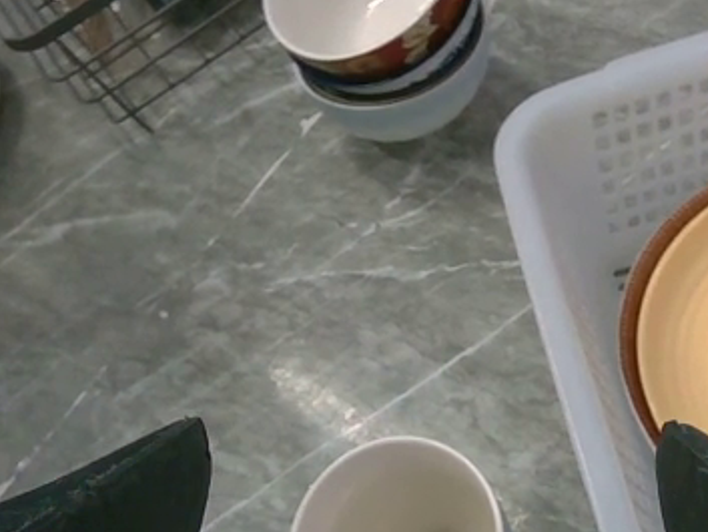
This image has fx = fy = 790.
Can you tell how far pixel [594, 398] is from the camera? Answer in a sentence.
It's roughly 29 cm from the lens.
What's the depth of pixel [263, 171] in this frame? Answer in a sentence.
That's 54 cm.
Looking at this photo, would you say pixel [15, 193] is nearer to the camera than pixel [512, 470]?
no
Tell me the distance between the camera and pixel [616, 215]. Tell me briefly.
Looks like 40 cm.
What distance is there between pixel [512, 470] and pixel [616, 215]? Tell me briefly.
Roughly 14 cm in a straight line.
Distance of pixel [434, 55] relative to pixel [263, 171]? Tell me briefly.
Roughly 16 cm in a straight line.
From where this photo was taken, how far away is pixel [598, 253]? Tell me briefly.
Around 41 cm.
